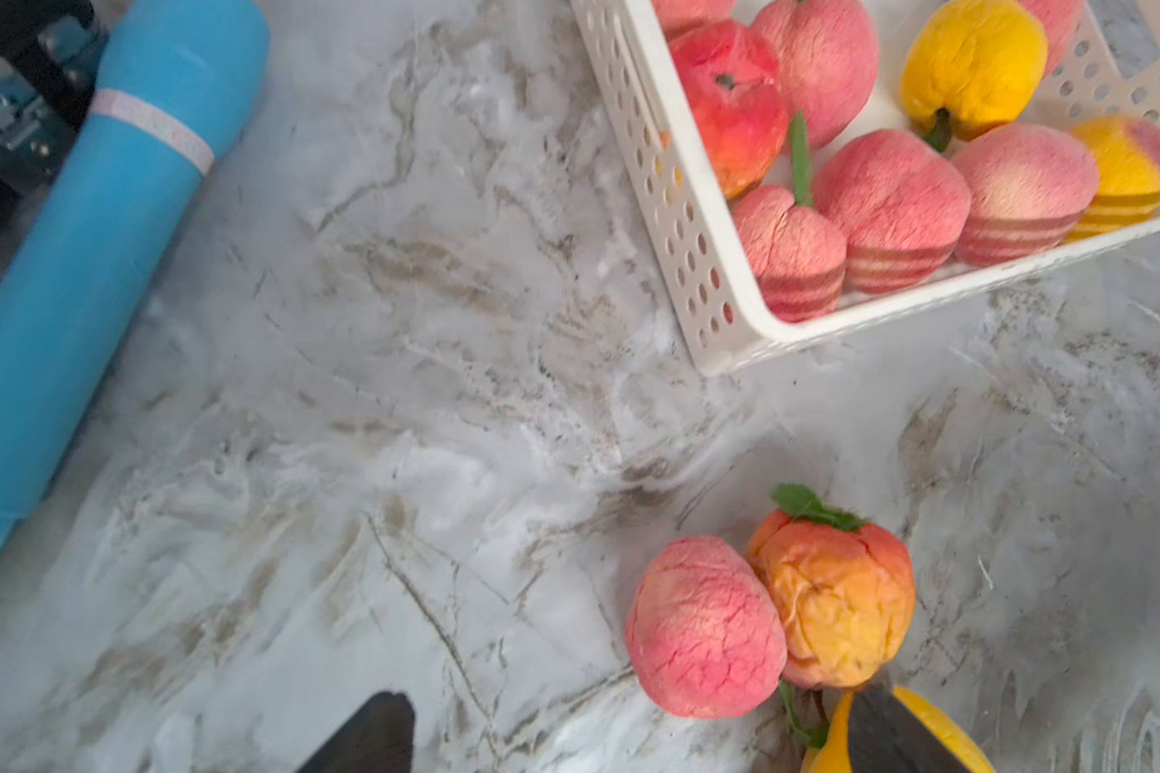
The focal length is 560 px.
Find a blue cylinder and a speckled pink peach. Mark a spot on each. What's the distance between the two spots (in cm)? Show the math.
Blue cylinder: pixel (190, 43), depth ≈ 20.6 cm
Speckled pink peach: pixel (703, 634), depth ≈ 19.1 cm
Gap across the image ≈ 27.2 cm
Depth gap = 20.6 − 19.1 = 1.5 cm
Distance = √(gap across the image² + depth gap²) = √(27.2² + 1.5²) = 27.2 cm
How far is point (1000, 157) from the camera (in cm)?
28.0
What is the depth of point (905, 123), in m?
0.347
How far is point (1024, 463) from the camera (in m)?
0.321
